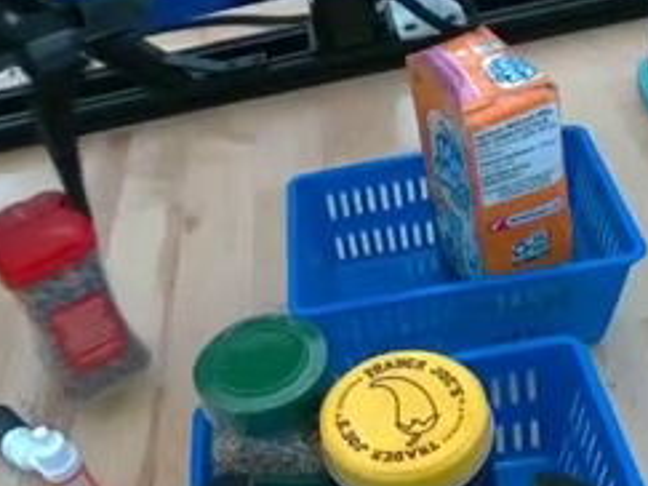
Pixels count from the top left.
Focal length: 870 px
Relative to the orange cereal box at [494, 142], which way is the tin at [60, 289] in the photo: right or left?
Left
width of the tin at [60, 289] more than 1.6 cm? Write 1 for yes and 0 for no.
1
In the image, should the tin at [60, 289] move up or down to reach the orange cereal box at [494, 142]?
Up
